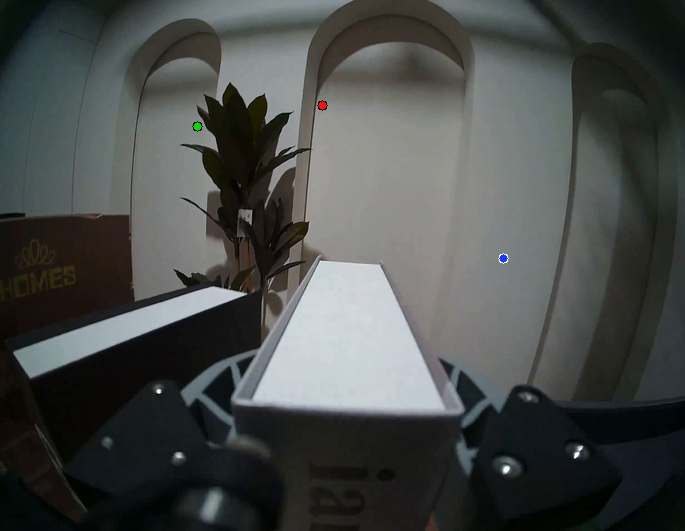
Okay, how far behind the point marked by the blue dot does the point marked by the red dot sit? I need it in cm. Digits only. 24
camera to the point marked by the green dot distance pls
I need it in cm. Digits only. 155
